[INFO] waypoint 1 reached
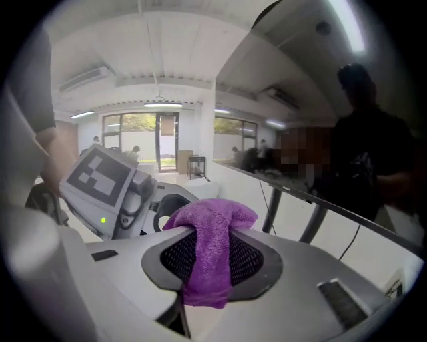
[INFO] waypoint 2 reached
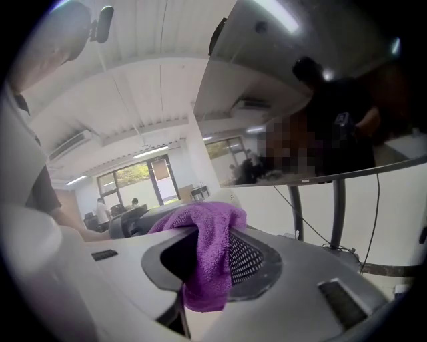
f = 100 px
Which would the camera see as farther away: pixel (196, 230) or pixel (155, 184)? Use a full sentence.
For pixel (196, 230) versus pixel (155, 184), the deeper object is pixel (155, 184).

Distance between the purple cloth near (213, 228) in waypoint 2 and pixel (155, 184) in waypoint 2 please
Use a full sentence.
The distance from the purple cloth near (213, 228) in waypoint 2 to pixel (155, 184) in waypoint 2 is 4251 mm.

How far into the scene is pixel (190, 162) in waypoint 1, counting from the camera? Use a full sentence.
Along the camera's viewing axis, pixel (190, 162) in waypoint 1 is 2977 mm out.

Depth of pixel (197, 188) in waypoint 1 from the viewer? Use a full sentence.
Relative to the camera, pixel (197, 188) in waypoint 1 sits at a depth of 1734 mm.

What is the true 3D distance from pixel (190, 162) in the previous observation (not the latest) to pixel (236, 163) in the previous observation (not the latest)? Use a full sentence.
Measured in 3D, the distance from pixel (190, 162) in the previous observation (not the latest) to pixel (236, 163) in the previous observation (not the latest) is 2641 mm.

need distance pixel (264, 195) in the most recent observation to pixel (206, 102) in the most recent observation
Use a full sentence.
Taking depth into account, pixel (264, 195) in the most recent observation and pixel (206, 102) in the most recent observation are 1095 mm apart.

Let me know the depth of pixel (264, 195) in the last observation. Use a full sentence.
The estimated depth of pixel (264, 195) in the last observation from the camera is 1091 mm.

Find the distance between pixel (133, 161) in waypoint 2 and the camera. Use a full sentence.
From the lens, pixel (133, 161) in waypoint 2 is about 3409 mm away.

